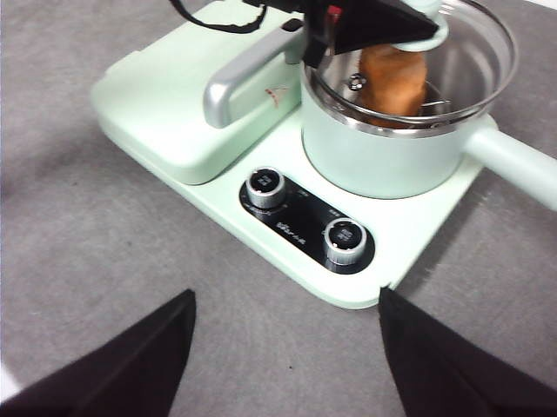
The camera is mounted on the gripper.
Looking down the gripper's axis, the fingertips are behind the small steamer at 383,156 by 19.0 centimetres.
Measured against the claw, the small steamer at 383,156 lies right.
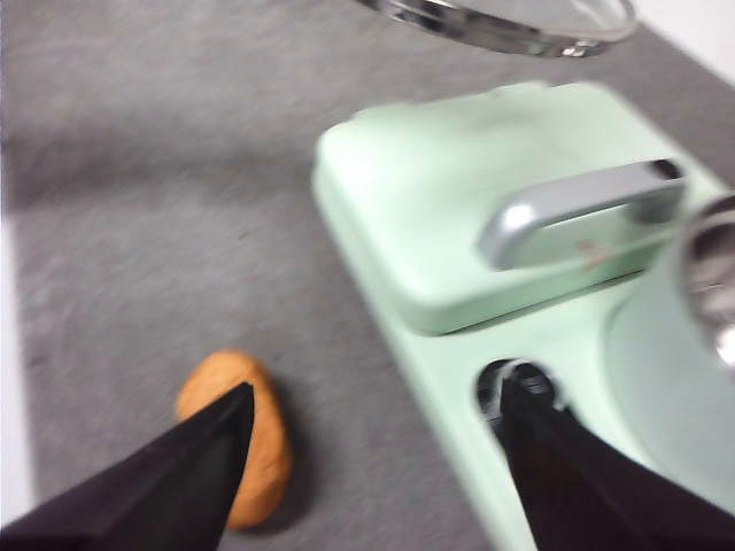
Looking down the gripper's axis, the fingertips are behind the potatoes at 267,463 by 10.9 centimetres.
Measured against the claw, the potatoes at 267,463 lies left.
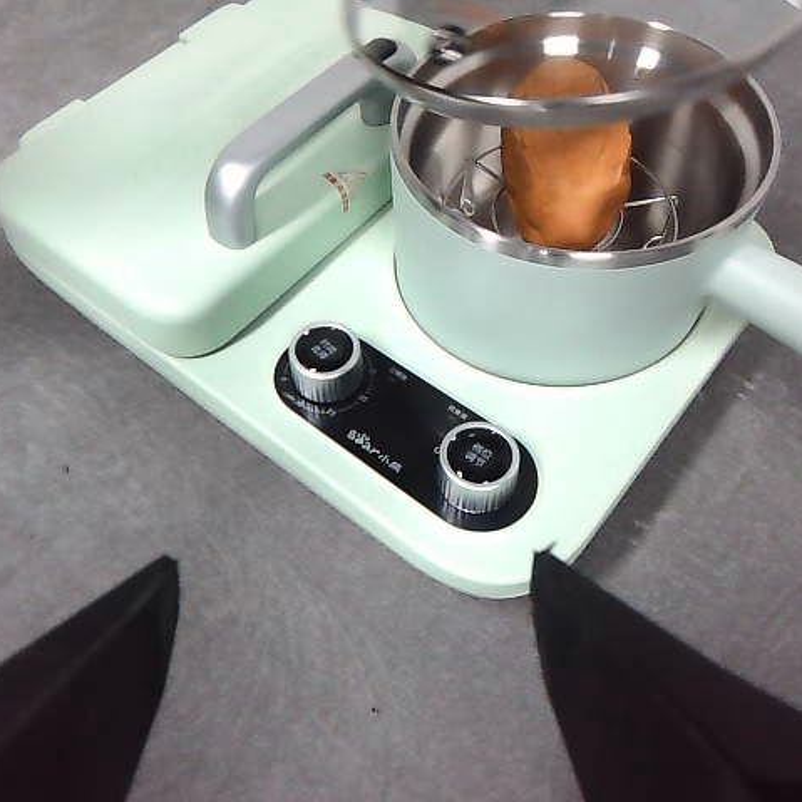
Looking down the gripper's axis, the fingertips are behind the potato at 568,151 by 22.3 centimetres.
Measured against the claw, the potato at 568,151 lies right.
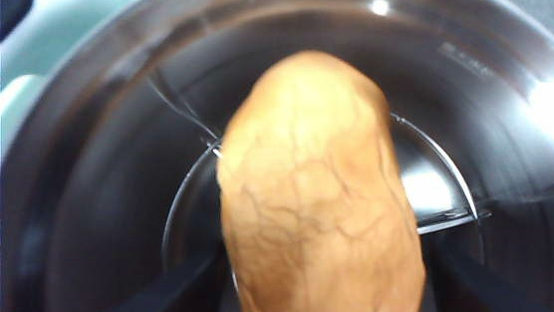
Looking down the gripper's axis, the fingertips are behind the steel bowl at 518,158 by 1.0 centimetres.
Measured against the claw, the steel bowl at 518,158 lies right.
